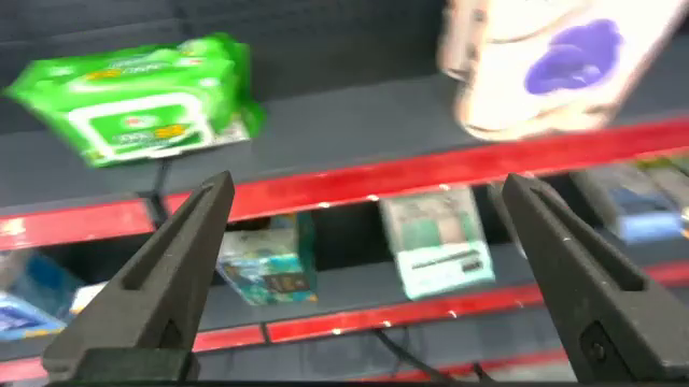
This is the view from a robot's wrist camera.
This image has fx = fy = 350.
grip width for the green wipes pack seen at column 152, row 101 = 11 cm
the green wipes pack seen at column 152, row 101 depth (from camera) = 33 cm
